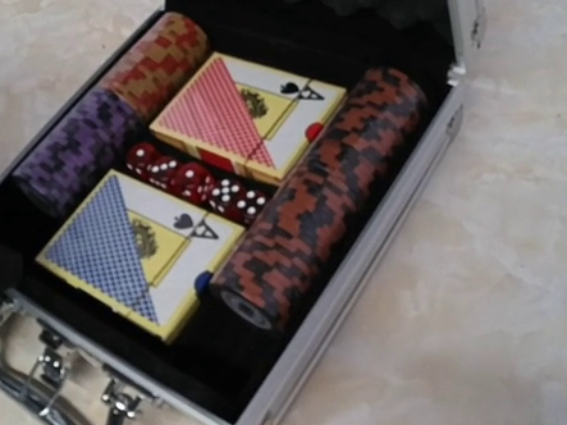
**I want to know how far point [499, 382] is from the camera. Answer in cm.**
~26.2 cm.

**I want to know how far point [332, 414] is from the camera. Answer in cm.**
~26.9 cm.

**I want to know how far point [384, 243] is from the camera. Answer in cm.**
~30.1 cm.

